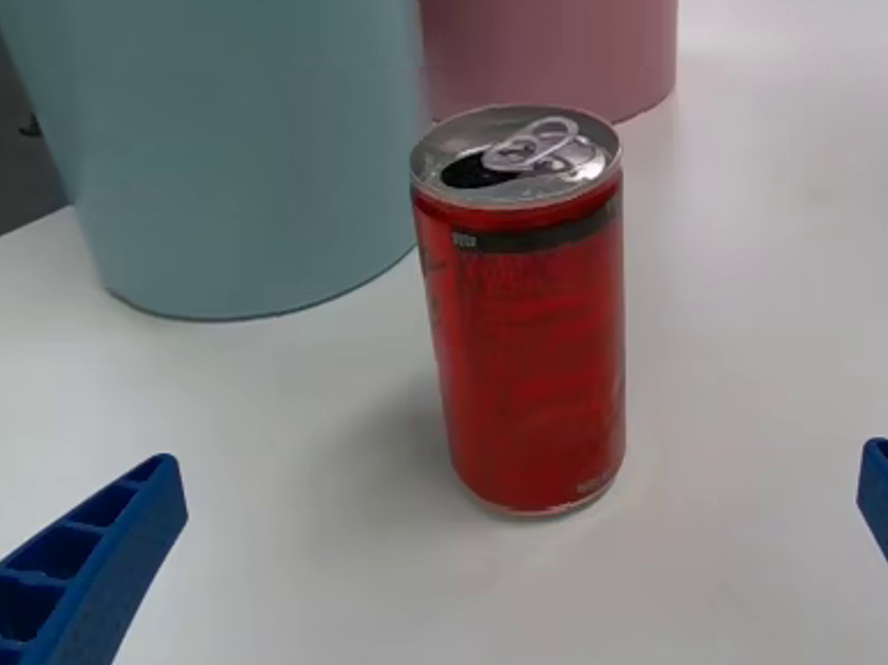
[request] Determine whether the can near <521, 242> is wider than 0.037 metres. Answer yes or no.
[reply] Yes
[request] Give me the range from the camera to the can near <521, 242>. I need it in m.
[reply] 0.202 metres
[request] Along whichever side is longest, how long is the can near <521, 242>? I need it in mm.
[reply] 111 millimetres
